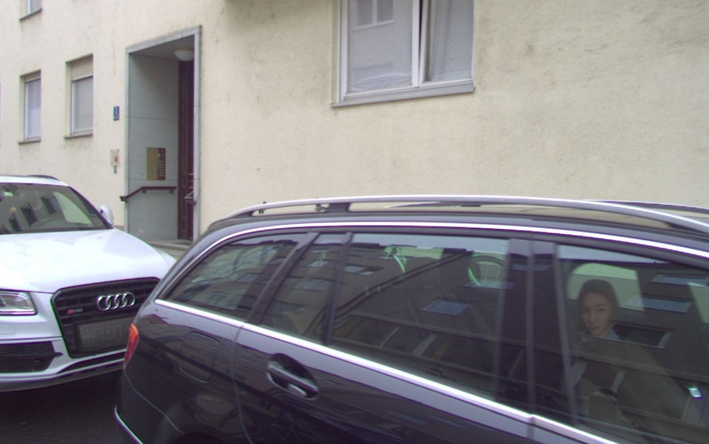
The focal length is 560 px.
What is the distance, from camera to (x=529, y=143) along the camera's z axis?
17.6 ft

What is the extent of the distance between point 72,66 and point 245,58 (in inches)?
218

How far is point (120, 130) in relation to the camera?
32.0 feet

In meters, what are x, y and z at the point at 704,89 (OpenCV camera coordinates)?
(2.72, -1.01, 4.54)

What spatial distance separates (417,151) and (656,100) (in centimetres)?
226

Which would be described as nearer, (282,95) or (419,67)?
(419,67)

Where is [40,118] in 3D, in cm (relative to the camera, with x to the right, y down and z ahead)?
(-698, -222, 1188)

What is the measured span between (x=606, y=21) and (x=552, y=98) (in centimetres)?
76

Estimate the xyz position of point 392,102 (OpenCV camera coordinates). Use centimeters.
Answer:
(42, -130, 626)

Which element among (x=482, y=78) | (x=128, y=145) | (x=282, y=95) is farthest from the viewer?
(x=128, y=145)

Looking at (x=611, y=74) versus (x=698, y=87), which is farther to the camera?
(x=611, y=74)

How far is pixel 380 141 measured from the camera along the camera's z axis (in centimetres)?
635

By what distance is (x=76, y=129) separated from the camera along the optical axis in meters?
11.2

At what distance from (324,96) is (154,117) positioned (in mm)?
4424

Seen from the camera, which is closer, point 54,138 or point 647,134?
point 647,134

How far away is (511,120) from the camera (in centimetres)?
544

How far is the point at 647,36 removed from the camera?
15.5 ft

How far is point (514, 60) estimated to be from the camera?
5.39m

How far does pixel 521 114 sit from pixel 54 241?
13.9ft

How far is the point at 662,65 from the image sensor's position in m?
4.68

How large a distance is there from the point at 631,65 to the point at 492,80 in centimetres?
121

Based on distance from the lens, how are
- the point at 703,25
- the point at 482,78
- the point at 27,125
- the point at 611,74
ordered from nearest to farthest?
the point at 703,25 < the point at 611,74 < the point at 482,78 < the point at 27,125

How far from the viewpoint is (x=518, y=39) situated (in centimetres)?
535
